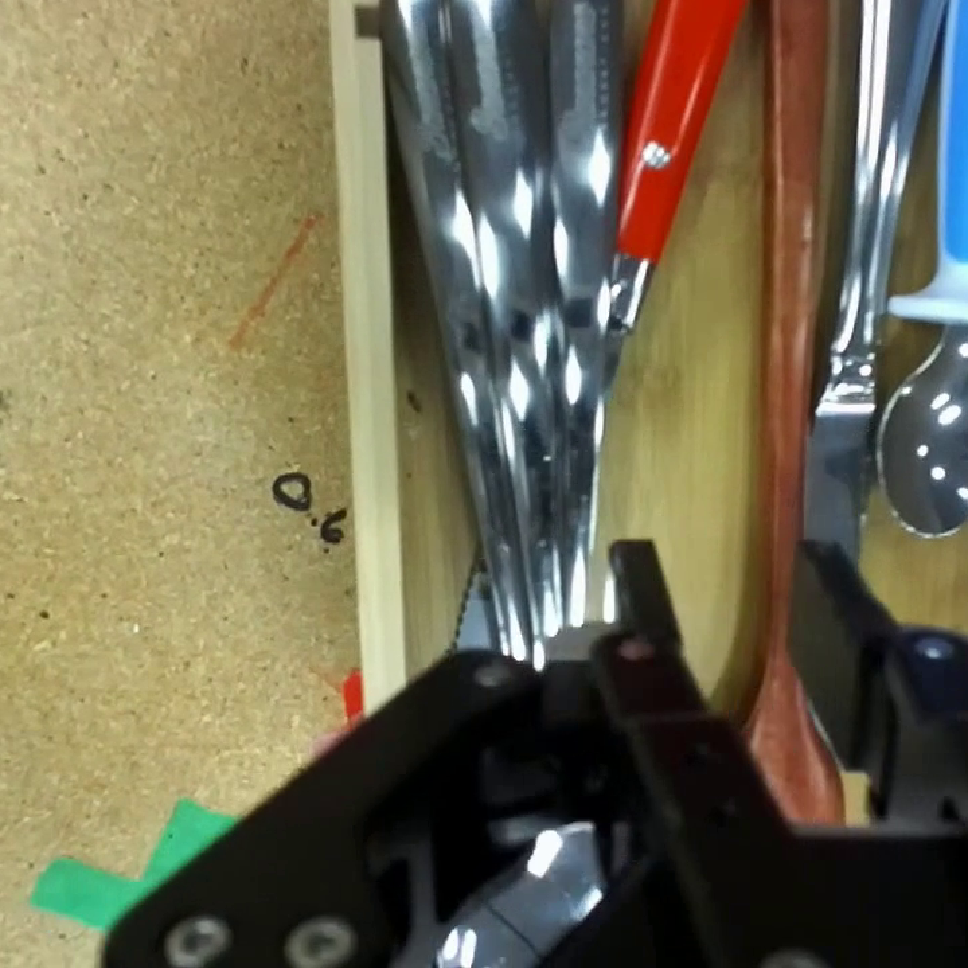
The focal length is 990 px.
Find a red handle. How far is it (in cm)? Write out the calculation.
Location: (684, 75)
Opposite edges: (630, 109), (699, 132)
Size in pixels = √((699 - 630)² + (132 - 109)²) = 73 px
Real size ≈ 1.4 cm
Distance = focal length × real size / size in pixels = 990 × 1.4 / 73 = 19.0 cm
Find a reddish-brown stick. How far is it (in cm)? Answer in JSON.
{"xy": [787, 748], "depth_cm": 21.4}
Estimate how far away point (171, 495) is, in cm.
31.7
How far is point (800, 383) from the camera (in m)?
0.20
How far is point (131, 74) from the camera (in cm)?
28.9
